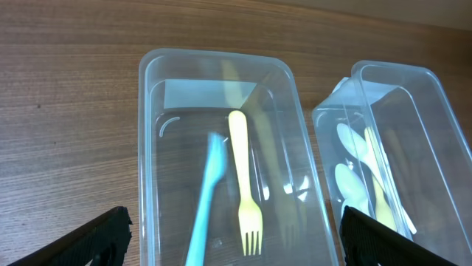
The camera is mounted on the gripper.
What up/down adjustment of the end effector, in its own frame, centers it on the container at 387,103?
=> Down by 3.8 cm
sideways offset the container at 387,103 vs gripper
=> Right by 21.6 cm
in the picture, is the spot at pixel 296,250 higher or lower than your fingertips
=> Lower
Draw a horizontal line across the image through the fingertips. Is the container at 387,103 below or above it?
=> Above
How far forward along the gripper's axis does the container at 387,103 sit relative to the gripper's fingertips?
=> 25.6 cm
